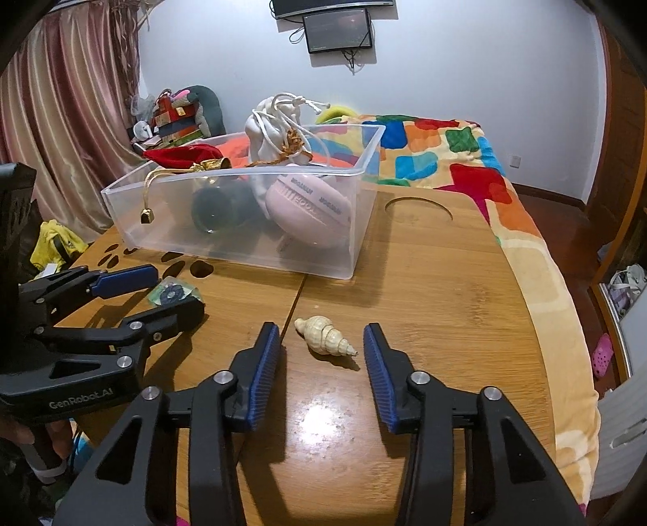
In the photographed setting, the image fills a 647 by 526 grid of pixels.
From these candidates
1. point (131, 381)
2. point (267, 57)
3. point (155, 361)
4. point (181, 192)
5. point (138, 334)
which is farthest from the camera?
point (267, 57)

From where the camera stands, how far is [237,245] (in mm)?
170

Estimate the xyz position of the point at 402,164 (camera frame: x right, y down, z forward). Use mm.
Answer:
(233, -290, 628)

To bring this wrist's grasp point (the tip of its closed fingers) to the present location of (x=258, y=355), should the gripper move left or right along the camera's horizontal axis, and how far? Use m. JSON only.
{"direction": "left", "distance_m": 0.024}

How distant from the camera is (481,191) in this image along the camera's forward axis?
44.5 cm

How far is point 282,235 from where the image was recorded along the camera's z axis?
149 mm

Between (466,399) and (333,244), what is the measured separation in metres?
0.105

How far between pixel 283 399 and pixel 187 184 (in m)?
0.141

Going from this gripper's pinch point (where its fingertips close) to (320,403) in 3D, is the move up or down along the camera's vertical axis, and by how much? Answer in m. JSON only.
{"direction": "down", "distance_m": 0.026}

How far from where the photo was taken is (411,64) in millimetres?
1076

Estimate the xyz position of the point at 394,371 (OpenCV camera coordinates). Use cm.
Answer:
(2.6, 3.5, 7.8)

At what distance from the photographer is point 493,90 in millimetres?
998

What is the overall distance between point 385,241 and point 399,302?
65 millimetres

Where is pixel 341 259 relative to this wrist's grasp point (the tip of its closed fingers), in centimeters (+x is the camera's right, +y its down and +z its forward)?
(1.2, -4.2, 1.9)

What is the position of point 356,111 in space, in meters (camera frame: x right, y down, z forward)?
(0.252, -1.050, 1.413)

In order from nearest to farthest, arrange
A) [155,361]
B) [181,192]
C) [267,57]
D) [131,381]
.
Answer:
1. [131,381]
2. [155,361]
3. [181,192]
4. [267,57]

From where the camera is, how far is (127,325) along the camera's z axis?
94 millimetres

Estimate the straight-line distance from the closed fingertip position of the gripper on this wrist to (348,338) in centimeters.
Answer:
1.5

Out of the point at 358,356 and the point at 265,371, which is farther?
the point at 358,356

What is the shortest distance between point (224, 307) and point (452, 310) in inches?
5.63

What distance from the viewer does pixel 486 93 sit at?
3.404 feet

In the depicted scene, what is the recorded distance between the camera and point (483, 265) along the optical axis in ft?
0.532

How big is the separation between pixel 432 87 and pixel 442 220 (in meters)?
1.565

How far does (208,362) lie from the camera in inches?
4.76

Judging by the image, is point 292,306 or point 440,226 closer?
point 292,306

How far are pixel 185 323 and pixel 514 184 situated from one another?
2.141 meters

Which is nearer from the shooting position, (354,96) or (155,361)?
(155,361)
